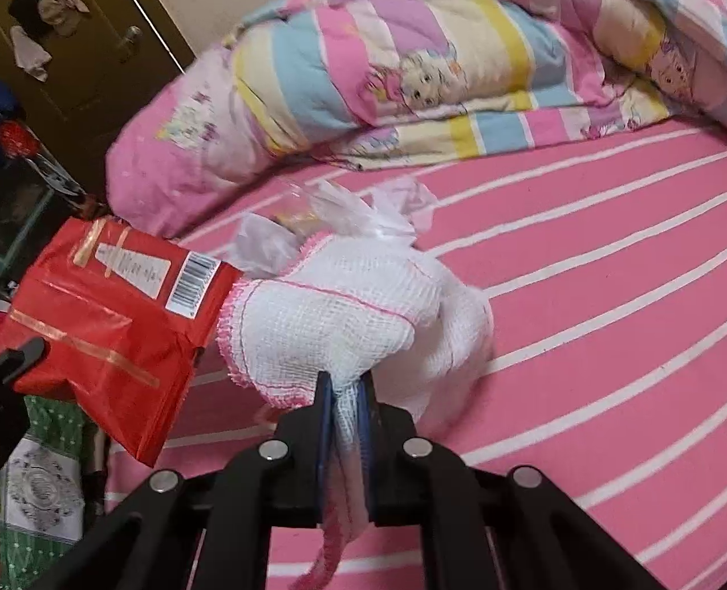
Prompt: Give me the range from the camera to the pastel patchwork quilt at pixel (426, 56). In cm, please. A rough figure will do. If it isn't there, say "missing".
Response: About 37 cm from the camera.

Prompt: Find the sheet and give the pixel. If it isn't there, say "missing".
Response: (626, 302)

